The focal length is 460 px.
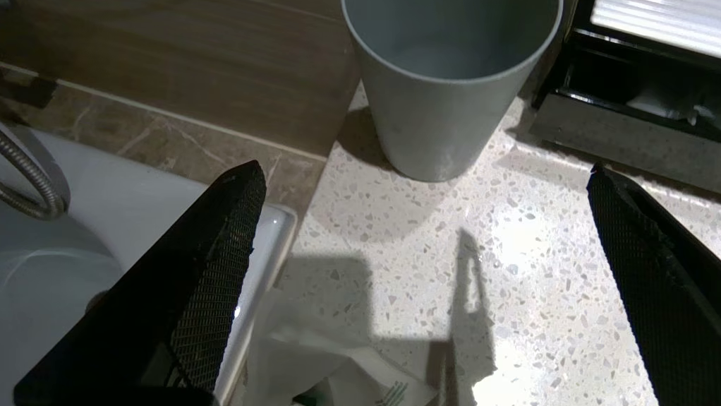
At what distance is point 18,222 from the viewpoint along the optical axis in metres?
0.820

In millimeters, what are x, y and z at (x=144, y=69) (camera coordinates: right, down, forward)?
(-223, -139, 484)

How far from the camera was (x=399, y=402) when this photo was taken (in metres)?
0.195

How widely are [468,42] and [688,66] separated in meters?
0.097

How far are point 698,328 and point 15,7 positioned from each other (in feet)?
1.901

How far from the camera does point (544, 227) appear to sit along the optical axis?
0.236 metres

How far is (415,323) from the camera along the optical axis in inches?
8.92

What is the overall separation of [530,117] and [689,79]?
0.082 metres

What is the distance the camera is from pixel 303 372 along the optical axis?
0.647 ft

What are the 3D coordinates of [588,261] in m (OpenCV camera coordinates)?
(0.119, 0.031, 0.229)

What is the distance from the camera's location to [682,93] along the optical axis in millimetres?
201

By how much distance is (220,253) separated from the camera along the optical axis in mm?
94

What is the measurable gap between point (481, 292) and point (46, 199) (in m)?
0.463

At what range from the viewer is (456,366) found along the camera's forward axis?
0.716ft

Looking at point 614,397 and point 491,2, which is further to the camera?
point 614,397

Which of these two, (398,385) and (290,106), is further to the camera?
(290,106)

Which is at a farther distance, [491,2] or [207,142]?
[207,142]
